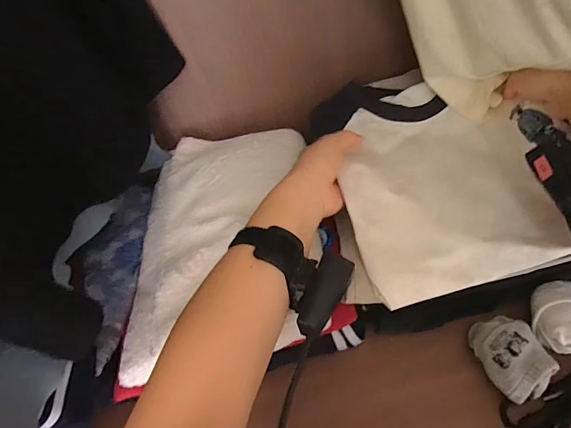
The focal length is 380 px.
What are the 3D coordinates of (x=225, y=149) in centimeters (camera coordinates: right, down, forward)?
(-8.5, -9.2, 54.7)

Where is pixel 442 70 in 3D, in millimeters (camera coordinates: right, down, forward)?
(189, -172, 437)

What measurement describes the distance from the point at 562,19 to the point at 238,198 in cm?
36.4

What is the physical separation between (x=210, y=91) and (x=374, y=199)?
30.7 cm

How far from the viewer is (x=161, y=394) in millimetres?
224

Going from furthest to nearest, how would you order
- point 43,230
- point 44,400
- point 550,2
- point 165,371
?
point 43,230 > point 44,400 > point 550,2 > point 165,371

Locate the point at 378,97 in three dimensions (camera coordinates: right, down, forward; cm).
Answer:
(12.5, -15.6, 49.4)

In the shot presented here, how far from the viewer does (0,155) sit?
32.7cm

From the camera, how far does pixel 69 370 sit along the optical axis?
1.150 ft

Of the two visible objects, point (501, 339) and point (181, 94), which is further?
point (181, 94)

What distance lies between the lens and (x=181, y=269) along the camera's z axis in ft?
1.422

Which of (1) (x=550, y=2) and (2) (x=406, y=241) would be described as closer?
(1) (x=550, y=2)

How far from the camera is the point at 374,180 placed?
1.354ft

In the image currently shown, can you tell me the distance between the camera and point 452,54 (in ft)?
1.350

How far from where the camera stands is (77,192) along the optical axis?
0.407 meters

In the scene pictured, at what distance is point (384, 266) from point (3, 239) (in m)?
0.331

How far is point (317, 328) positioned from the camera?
300 mm

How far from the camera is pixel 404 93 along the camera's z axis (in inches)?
19.36

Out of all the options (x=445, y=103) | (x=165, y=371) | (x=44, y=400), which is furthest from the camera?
(x=445, y=103)

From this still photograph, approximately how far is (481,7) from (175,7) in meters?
0.364

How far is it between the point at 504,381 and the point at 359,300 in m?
0.151

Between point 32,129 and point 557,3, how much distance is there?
1.470 ft
